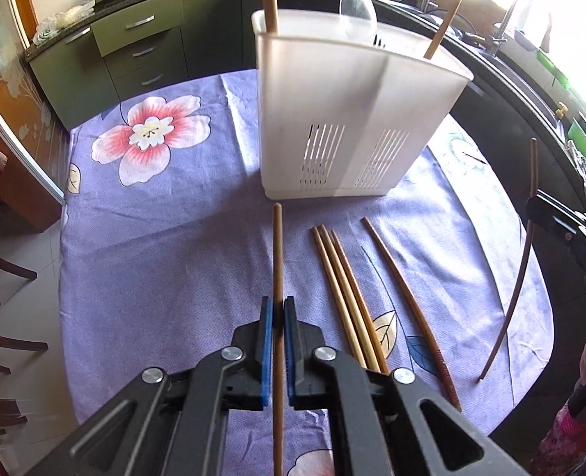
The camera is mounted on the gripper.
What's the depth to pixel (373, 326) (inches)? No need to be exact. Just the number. 8
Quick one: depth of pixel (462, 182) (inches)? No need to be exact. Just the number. 11
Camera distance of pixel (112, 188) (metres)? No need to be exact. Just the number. 0.22
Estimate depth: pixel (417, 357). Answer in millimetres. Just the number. 186
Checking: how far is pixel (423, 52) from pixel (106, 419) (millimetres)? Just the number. 265
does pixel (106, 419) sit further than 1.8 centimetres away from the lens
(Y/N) Y
